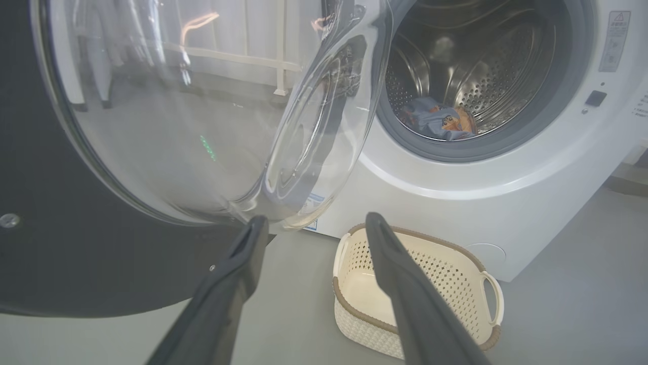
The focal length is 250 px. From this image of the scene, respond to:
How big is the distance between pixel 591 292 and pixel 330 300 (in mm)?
670

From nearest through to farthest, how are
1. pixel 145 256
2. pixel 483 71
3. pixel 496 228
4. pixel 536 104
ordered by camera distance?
pixel 145 256
pixel 536 104
pixel 496 228
pixel 483 71

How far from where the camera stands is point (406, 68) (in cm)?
69.4

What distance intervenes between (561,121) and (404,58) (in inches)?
15.89

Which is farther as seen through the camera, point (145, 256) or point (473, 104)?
point (473, 104)

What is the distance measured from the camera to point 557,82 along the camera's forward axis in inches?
14.49

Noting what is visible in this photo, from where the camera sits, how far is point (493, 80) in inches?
25.56

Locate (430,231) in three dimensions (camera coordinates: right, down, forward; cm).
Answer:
(24.1, 12.2, 56.1)

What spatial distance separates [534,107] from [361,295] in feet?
1.613

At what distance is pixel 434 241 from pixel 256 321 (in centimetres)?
39.9

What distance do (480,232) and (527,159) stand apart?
0.178 metres

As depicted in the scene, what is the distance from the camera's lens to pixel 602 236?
78.4 cm

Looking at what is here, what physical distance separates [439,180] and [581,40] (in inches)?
11.54

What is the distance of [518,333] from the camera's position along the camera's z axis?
504 millimetres

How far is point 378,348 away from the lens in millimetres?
429

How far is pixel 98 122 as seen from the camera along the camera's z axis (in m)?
0.122

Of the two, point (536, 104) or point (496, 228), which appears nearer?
point (536, 104)

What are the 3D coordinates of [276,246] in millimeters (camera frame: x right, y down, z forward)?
(-117, 175, 637)

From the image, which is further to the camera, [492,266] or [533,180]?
[492,266]

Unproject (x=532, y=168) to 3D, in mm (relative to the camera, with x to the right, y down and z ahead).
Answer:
(379, -18, 442)

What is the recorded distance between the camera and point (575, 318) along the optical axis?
0.539 metres

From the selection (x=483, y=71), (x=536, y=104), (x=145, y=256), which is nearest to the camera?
(x=145, y=256)

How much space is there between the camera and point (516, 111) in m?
0.444
